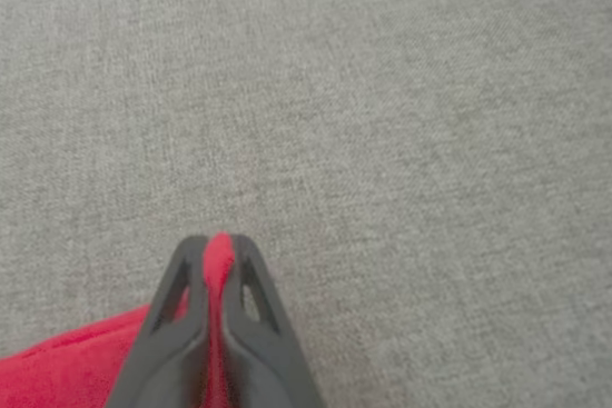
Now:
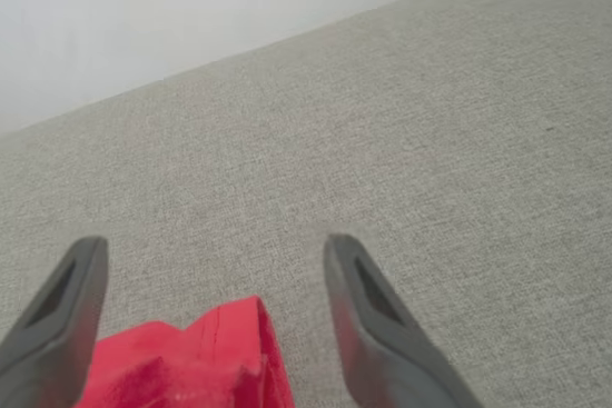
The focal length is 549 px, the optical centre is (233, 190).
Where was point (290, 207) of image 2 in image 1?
[389, 343]
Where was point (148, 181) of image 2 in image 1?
[53, 191]
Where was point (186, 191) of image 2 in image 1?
[139, 239]
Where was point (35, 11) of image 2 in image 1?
out of view
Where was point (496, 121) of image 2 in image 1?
out of view
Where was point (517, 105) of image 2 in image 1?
out of view
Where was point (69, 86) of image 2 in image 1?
out of view
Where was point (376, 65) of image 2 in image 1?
out of view
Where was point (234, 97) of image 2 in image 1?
out of view
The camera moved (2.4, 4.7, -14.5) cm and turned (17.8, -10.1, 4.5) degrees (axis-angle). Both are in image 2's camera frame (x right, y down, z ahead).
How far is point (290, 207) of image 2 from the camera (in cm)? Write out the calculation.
In image 1: (389, 343)
Lens distortion: small
Corrected for the turn = (389, 343) rotated by (-17.8, 10.1, -4.5) degrees = (559, 553)
Disparity in y = 553 - 207 = 346 px
Pixels from centre = 553 - 190 = 363 px
Depth = (focal length * move down - pixels from centre * move ahead) / disparity = (549 * 4.7 - 363 * (-14.5)) / 346 = (2580.3 - (-5263.5)) / 346 = 7843.8 / 346 = 22.7 cm
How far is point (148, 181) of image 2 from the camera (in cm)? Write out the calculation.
In image 1: (53, 191)
Lens distortion: small
Corrected for the turn = (53, 191) rotated by (-17.8, 10.1, -4.5) degrees = (157, 375)
Disparity in y = 375 - 181 = 194 px
Pixels from centre = 375 - 190 = 185 px
Depth = (focal length * move down - pixels from centre * move ahead) / disparity = (549 * 4.7 - 185 * (-14.5)) / 194 = (2580.3 - (-2682.5)) / 194 = 5262.8 / 194 = 27.1 cm
